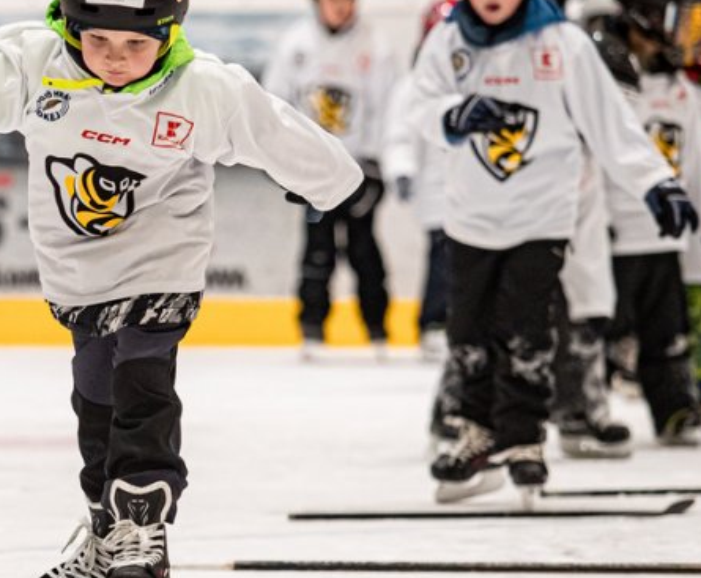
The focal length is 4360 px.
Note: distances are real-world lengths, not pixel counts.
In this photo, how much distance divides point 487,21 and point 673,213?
1.02m

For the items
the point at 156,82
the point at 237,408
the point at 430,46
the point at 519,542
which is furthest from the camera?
the point at 237,408

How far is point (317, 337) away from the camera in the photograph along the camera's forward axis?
19.1 metres

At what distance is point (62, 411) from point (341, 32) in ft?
18.2

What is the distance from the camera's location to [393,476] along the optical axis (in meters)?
11.3

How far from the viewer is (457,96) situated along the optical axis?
10.3 meters

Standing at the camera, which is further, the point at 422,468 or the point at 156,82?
the point at 422,468

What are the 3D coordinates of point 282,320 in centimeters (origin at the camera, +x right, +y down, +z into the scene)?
(-32, 15, 2060)

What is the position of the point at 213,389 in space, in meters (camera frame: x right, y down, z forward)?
(-0.51, 0.38, 16.24)

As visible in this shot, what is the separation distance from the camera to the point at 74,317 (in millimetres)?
7099

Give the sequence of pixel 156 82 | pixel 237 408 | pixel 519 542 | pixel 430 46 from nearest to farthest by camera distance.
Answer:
pixel 156 82 → pixel 519 542 → pixel 430 46 → pixel 237 408

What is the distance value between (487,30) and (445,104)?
201mm

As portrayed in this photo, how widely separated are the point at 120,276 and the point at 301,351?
12116mm

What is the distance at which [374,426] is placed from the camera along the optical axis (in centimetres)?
1399

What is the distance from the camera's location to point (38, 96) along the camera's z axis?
270 inches

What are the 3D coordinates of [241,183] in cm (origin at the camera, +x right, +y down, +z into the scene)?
(-51, -49, 2031)

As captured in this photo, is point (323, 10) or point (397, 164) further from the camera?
point (323, 10)

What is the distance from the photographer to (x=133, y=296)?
6.94 m

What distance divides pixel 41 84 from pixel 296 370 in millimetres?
11255

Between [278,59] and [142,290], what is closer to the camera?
[142,290]

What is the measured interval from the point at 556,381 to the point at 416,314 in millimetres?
8052

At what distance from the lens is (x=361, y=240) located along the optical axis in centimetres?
1969

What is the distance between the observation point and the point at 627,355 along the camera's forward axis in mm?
13938
